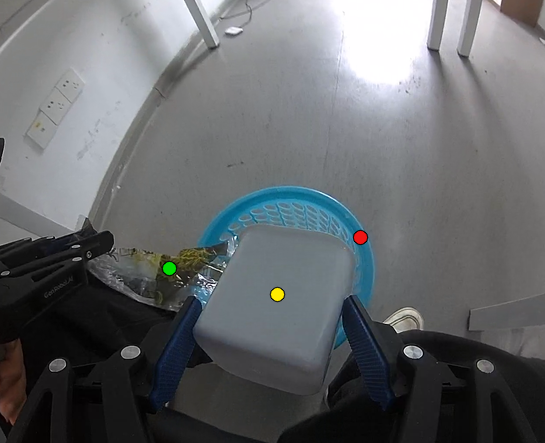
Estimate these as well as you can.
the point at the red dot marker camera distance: 35.7 centimetres
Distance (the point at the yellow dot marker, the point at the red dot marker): 28.0 centimetres
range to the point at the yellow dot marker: 10.4 centimetres
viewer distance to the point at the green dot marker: 20.6 centimetres
